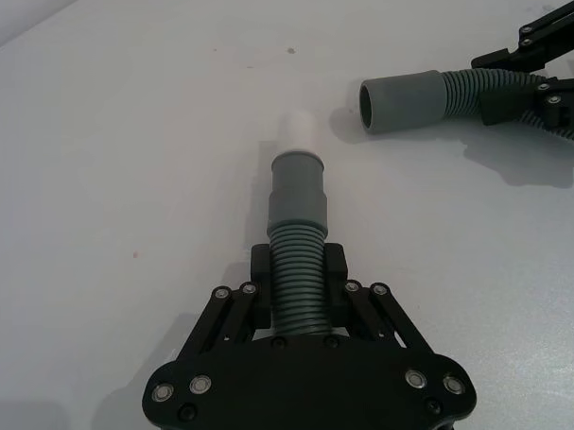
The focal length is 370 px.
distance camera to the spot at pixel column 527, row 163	188 millimeters
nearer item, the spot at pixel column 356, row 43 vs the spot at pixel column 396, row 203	the spot at pixel column 396, row 203
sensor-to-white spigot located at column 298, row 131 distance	168 millimeters
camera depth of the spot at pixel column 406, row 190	169 millimeters
